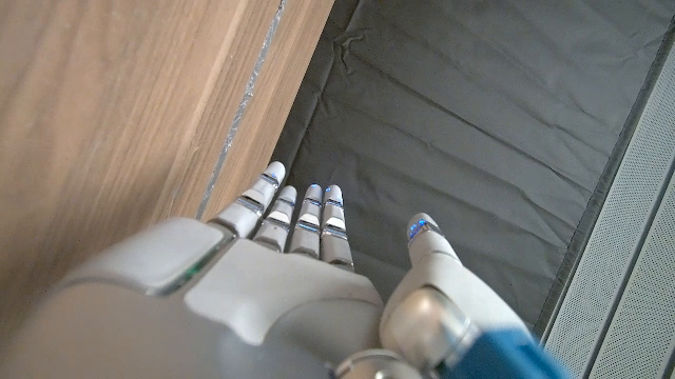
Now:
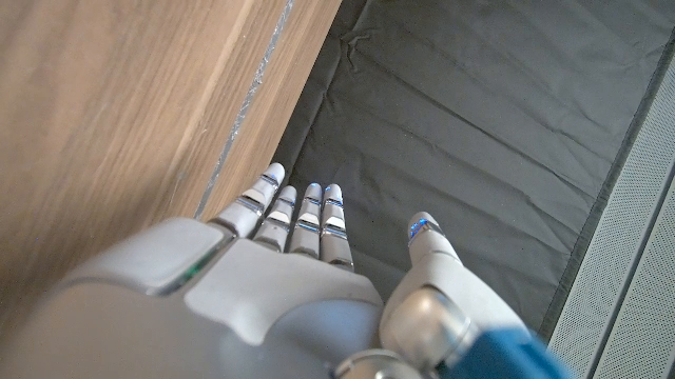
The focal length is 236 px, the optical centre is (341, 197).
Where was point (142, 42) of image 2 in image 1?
[129, 77]
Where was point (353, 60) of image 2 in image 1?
[347, 62]
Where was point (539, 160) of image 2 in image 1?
[535, 156]
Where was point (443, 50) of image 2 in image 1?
[437, 48]
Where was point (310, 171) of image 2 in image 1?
[307, 172]
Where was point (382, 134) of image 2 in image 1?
[377, 134]
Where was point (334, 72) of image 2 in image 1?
[328, 74]
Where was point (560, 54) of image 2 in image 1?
[556, 48]
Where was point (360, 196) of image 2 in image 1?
[356, 196]
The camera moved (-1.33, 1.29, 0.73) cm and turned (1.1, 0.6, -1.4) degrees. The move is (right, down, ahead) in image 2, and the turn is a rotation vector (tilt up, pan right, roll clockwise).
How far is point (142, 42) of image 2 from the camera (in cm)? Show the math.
In image 1: (129, 77)
Lens distortion: small, but non-square pixels can throw off triangulation
Depth ≈ 12.1 cm
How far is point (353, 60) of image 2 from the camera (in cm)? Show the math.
In image 1: (347, 62)
Lens distortion: small, but non-square pixels can throw off triangulation
Depth ≈ 54.2 cm
